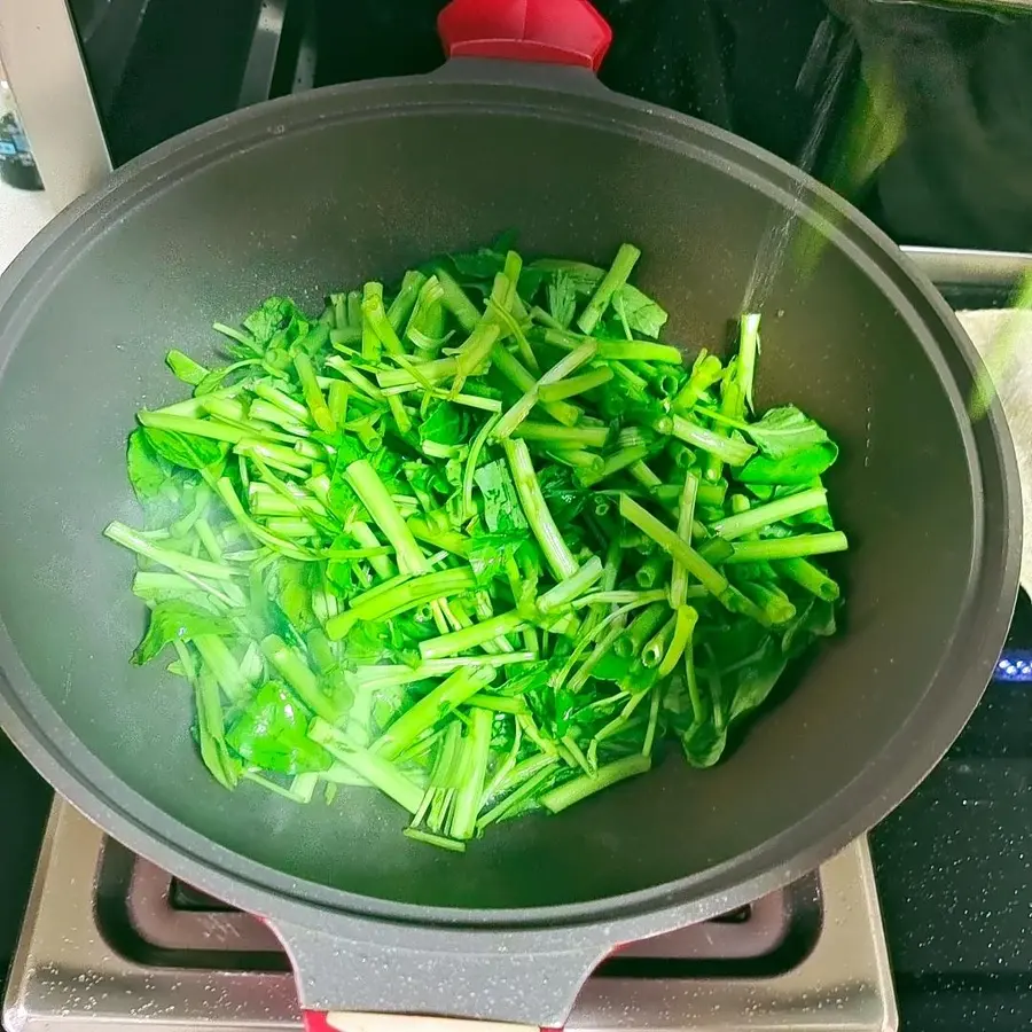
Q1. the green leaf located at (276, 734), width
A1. 3.4cm

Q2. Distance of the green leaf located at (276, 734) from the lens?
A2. Its depth is about 53.7cm.

